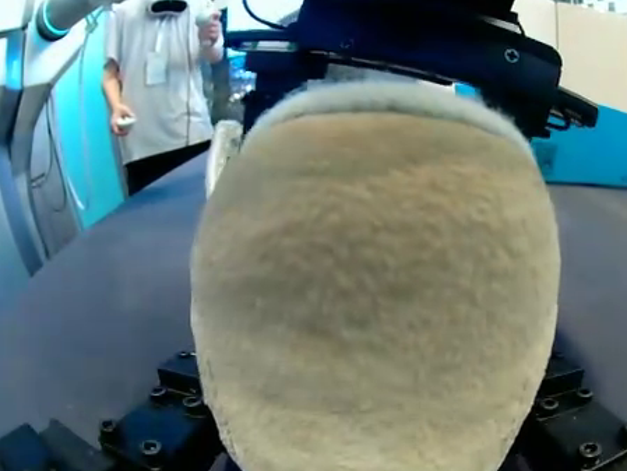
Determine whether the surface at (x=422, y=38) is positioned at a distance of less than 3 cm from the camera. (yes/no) no
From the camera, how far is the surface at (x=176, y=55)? From the viewpoint of this photo, the surface at (x=176, y=55) is 85 cm away.
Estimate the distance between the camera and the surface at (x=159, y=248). Relative to the camera, the surface at (x=159, y=248) sits at a depth of 27 cm.
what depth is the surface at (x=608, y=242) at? In this image, the depth of the surface at (x=608, y=242) is roughly 18 cm.
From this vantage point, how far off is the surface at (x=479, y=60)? The surface at (x=479, y=60) appears at a camera distance of 6 cm.
